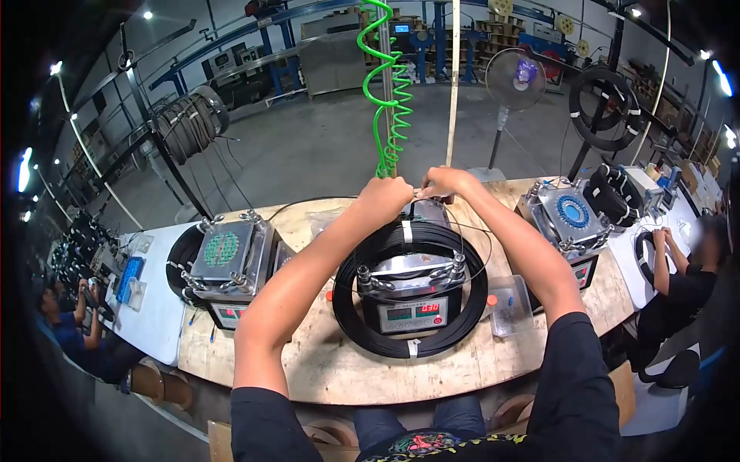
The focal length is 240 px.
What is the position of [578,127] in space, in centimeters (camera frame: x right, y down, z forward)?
(82.1, -37.5, 70.5)

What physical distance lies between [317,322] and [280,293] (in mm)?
432

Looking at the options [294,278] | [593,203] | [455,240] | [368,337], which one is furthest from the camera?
[593,203]

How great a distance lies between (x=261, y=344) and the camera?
0.22 metres

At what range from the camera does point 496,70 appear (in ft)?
3.72

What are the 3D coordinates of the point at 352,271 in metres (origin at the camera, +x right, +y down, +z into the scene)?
(-0.062, 0.102, 0.424)

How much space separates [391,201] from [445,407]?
2.128ft

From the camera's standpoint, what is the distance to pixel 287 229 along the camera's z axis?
2.818ft

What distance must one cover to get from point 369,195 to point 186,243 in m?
0.84

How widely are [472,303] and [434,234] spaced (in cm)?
18.6

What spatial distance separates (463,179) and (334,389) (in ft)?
2.00

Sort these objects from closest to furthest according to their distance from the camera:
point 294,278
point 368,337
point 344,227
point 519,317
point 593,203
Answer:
1. point 294,278
2. point 344,227
3. point 368,337
4. point 519,317
5. point 593,203

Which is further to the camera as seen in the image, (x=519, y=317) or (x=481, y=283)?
(x=519, y=317)

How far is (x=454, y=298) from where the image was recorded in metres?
0.48

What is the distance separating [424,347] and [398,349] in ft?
0.19

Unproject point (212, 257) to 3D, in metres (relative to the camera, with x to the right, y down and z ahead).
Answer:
(-0.429, 0.103, 0.464)

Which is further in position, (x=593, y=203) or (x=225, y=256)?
(x=593, y=203)

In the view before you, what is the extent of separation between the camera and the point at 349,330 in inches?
17.37

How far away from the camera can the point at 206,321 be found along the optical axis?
0.62 meters

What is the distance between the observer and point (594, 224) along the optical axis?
0.43 metres

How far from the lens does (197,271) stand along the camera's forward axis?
0.44 metres

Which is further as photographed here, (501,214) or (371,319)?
(371,319)

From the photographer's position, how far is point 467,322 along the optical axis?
1.476 ft
